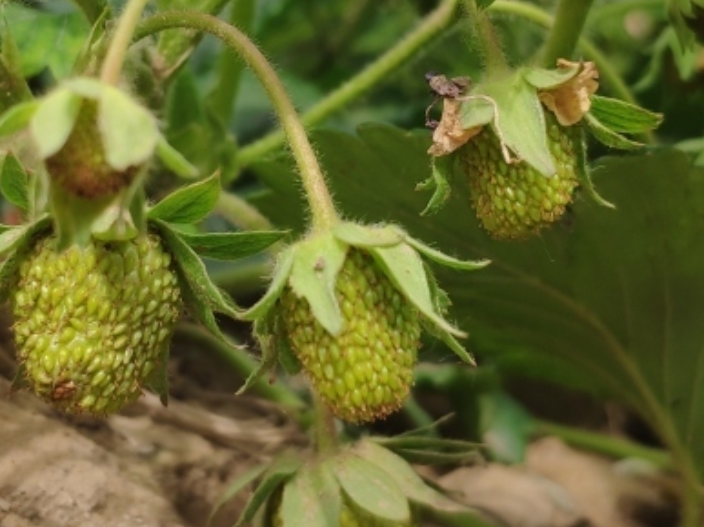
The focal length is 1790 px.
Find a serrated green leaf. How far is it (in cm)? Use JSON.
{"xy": [573, 271], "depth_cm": 17.1}
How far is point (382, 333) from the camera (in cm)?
13.6
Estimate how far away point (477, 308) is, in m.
0.178
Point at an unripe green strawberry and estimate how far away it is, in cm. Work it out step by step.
Pixel: (95, 320)
Opposite edges: (51, 402), (146, 233)
Size in pixels = sqrt((146 - 51)**2 + (402 - 233)**2) = 194 px
True size ~ 1.5 cm
Depth = focal length * true size / size in pixels = 1790 * 1.5 / 194 = 13.8 cm
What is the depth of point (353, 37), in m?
0.246
